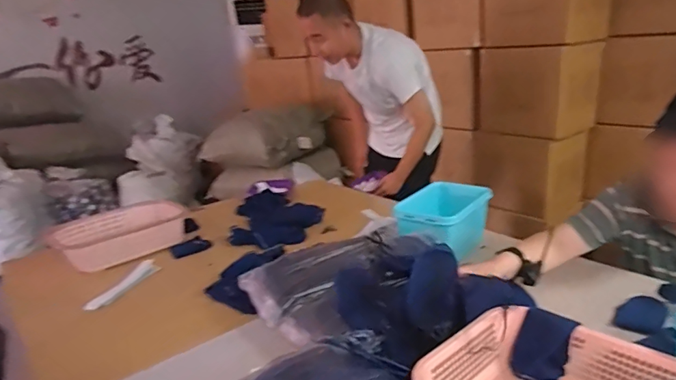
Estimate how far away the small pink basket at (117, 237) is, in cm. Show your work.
Edges: (53, 248), (186, 209)
True span: about 46.3 cm
Span in the image = sqrt((186 - 53)^2 + (248 - 209)^2) = 139 px
Focal length: about 470 px
Distance from the camera = focal length * true span / span in the image = 470 * 46.3 / 139 = 156.6 cm
